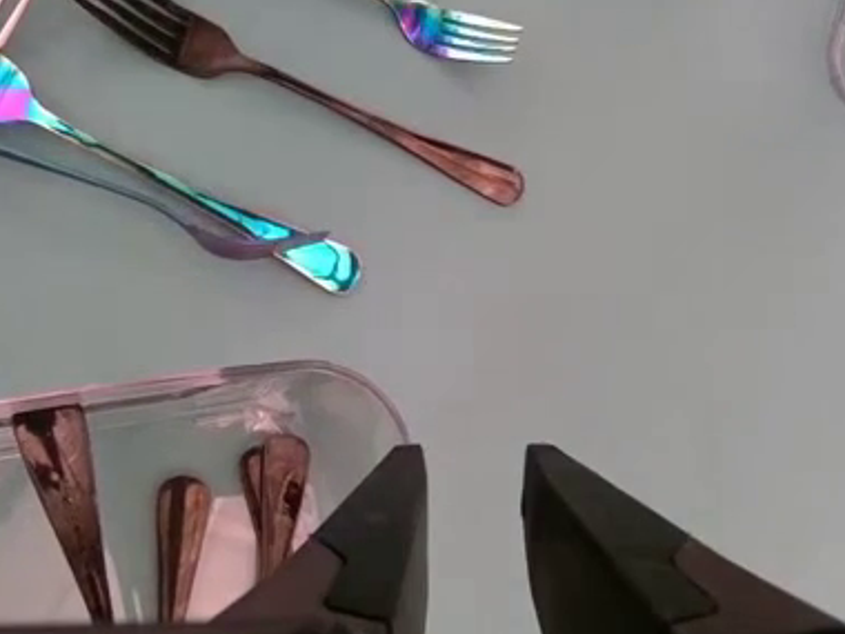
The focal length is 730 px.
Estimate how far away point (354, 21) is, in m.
0.32
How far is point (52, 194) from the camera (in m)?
0.28
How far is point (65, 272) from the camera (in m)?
0.28
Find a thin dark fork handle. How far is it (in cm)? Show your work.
Location: (483, 174)
Endpoints: (260, 63), (521, 193)
Span in the image = √((521 - 260)² + (193 - 63)²) = 292 px
Actual span ≈ 13.0 cm
Distance = focal length × actual span / span in the image = 730 × 13.0 / 292 = 32.5 cm
